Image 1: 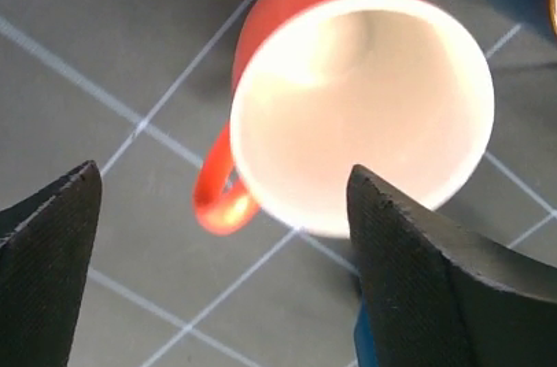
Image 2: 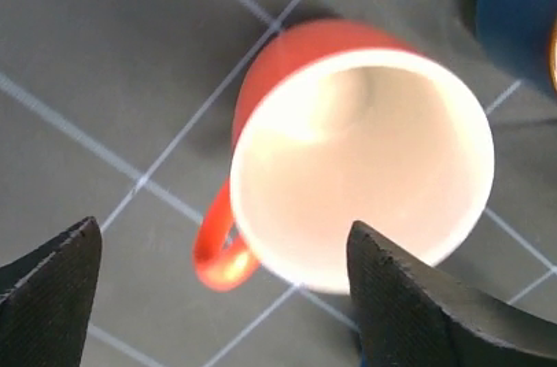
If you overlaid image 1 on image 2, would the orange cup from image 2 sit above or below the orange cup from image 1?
below

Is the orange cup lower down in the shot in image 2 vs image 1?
yes

